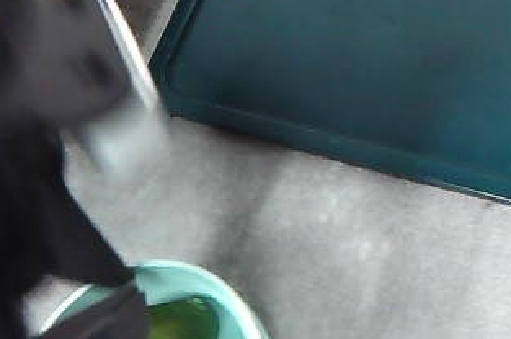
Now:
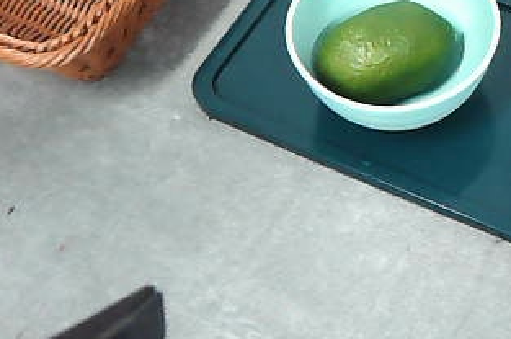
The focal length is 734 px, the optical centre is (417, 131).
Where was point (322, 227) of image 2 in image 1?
[299, 219]
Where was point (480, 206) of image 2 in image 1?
[463, 168]
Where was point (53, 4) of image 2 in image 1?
out of view
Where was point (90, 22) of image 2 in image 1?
hidden
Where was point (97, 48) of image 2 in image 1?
hidden
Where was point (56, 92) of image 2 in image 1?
hidden
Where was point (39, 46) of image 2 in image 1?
out of view
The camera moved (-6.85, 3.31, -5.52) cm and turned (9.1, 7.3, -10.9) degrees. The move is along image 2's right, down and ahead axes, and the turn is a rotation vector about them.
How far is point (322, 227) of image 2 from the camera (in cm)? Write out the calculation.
In image 1: (299, 219)
Lens distortion: small
Without the rotation = (299, 219) rotated by (-9.1, -7.3, 10.9) degrees = (169, 310)
Shift in x = 169 - 322 = -153 px
Pixels from centre = 169 - 417 = -248 px
Depth = (focal length * move right - pixels from centre * move ahead) / shift = (734 * (-6.85) - (-248) * (-5.52)) / (-153) = (-5027.9 - 1368.96) / (-153) = -6396.86 / (-153) = 41.8 cm
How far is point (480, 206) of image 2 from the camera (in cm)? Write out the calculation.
In image 1: (463, 168)
Lens distortion: small
Without the rotation = (463, 168) rotated by (-9.1, -7.3, 10.9) degrees = (350, 286)
Shift in x = 350 - 480 = -130 px
Pixels from centre = 350 - 417 = -67 px
Depth = (focal length * move right - pixels from centre * move ahead) / shift = (734 * (-6.85) - (-67) * (-5.52)) / (-130) = (-5027.9 - 369.84) / (-130) = -5397.74 / (-130) = 41.5 cm
